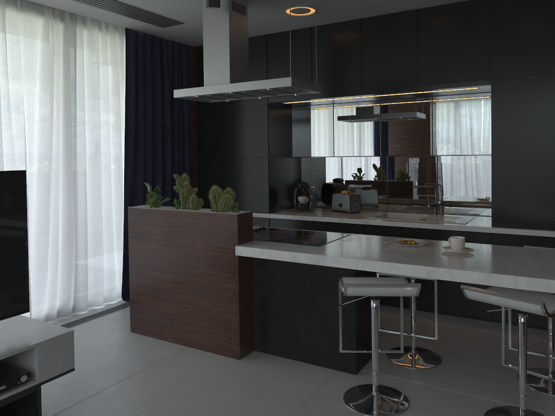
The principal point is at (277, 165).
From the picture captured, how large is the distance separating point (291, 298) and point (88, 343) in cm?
155

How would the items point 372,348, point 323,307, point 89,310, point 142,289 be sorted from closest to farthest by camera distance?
point 372,348 → point 323,307 → point 142,289 → point 89,310

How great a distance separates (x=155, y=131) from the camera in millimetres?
4833

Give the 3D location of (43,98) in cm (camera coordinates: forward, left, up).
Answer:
(385, 188, 53)

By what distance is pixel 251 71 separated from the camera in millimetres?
4869

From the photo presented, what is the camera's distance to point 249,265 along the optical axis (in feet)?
10.6

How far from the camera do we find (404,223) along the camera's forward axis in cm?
406

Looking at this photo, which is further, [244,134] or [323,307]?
[244,134]

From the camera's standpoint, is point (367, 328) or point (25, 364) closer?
point (25, 364)

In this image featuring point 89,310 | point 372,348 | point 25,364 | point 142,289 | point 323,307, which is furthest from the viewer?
point 89,310

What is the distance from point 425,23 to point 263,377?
9.79 feet

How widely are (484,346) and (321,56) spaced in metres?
2.74

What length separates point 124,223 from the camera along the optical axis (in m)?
4.49

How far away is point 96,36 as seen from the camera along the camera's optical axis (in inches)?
167

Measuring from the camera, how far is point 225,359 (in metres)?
3.17

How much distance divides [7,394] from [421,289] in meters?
3.09

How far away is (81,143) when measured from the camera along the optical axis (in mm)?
4152

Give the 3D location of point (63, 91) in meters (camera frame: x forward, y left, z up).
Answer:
(4.04, 1.81, 0.62)

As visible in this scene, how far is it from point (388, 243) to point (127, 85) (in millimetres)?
2857

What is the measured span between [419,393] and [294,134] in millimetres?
3033

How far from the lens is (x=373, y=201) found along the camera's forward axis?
4.94 meters

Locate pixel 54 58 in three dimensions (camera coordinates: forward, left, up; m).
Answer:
(3.95, 1.84, 0.88)

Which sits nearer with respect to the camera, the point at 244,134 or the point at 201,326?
the point at 201,326
